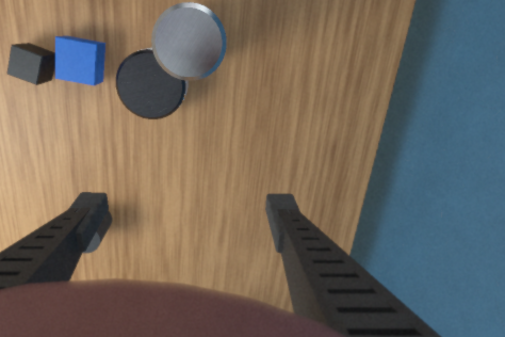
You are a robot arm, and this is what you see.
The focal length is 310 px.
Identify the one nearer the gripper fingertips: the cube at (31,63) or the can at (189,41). The can
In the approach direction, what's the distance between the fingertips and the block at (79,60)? 0.273 m
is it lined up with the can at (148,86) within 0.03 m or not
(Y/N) N
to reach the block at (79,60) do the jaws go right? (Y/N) N
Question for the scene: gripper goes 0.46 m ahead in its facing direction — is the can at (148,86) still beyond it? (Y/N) N
